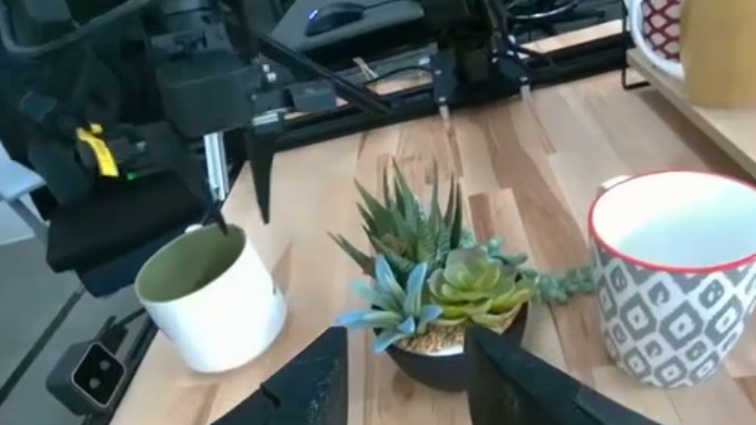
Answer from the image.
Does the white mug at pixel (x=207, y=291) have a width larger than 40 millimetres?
Yes.
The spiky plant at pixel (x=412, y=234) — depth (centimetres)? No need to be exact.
Approx. 31 centimetres.
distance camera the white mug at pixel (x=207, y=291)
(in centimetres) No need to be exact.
Approx. 35 centimetres.
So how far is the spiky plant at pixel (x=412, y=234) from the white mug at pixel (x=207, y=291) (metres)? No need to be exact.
Approx. 0.15 metres.
